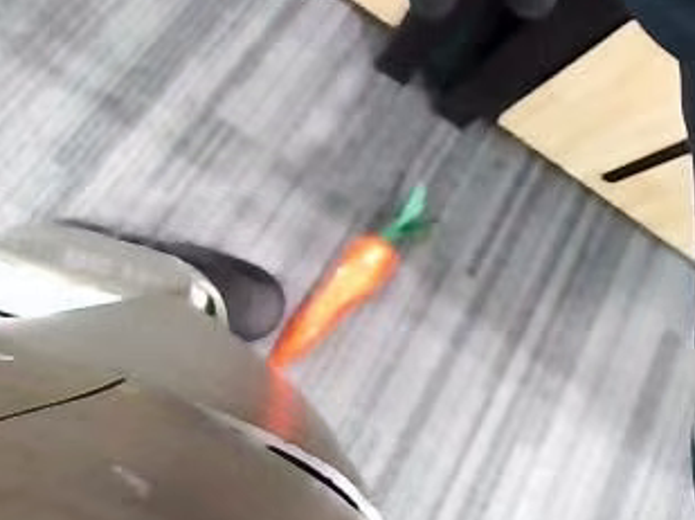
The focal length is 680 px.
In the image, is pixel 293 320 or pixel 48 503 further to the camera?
pixel 293 320

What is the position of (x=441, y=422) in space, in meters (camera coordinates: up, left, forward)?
(-0.152, -0.091, 0.665)

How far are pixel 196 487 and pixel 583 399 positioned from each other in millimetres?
587

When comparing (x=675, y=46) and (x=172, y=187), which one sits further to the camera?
(x=172, y=187)

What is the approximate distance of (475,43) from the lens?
1.859ft

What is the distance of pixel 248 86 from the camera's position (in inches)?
26.34

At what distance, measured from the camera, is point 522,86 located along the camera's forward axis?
551 mm

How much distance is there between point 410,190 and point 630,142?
228 mm

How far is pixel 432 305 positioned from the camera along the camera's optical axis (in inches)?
26.56

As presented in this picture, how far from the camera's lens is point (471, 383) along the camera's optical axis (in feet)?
2.208

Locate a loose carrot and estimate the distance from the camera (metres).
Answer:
[336, 284], 0.642 metres

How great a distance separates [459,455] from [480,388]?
63mm

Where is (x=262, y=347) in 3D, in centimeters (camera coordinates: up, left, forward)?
(-7.5, 7.1, 64.8)

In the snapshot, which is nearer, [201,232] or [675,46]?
[675,46]

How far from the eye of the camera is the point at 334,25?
688 millimetres

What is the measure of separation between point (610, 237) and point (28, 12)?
59.5cm

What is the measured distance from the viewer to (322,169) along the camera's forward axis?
2.200ft

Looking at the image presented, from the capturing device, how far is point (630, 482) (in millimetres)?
691
